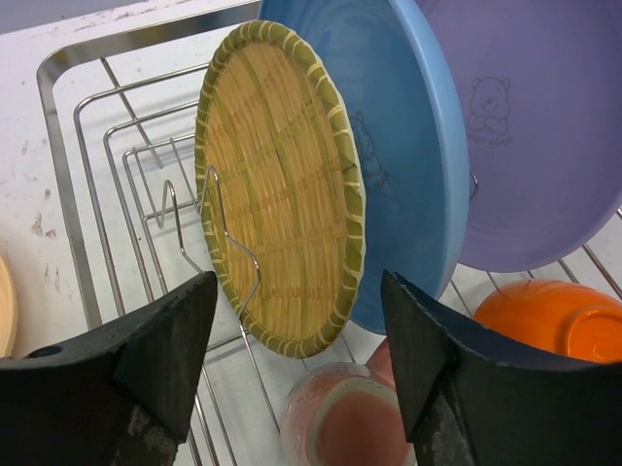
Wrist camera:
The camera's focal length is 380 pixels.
Prompt: Measure point (603, 321) to point (125, 255), straight line. Answer in m. Use a full sentence.
Response: The Euclidean distance from point (603, 321) to point (125, 255) measures 0.323 metres.

Prompt: Measure point (248, 57) to the woven tan round plate seen at (282, 194), straight line. Answer in m. Use a full sentence.
Response: The Euclidean distance from point (248, 57) to the woven tan round plate seen at (282, 194) measures 0.073 metres.

Prompt: Measure point (334, 424) to point (422, 441), straight line. Answer in m. Use a full sentence.
Response: The Euclidean distance from point (334, 424) to point (422, 441) measures 0.063 metres.

Prompt: Measure point (585, 237) to point (491, 148), straight line. Answer in m. Use a full sentence.
Response: The Euclidean distance from point (585, 237) to point (491, 148) measures 0.083 metres.

Prompt: Is point (491, 148) in front of point (585, 237), as seen from the camera? Write 1 for yes and 0 for no.
Response: 0

Prompt: Identify whichever of the woven tan round plate seen at (282, 194) and point (422, 441) lies farther from the camera. Use a full sentence.
Response: Of the woven tan round plate seen at (282, 194) and point (422, 441), the one sitting further away is the woven tan round plate seen at (282, 194).

Prompt: Which sits in front relative to the camera, point (334, 424) or point (125, 255)? Use a full sentence.
Response: Between point (334, 424) and point (125, 255), the one that comes first in depth is point (334, 424).

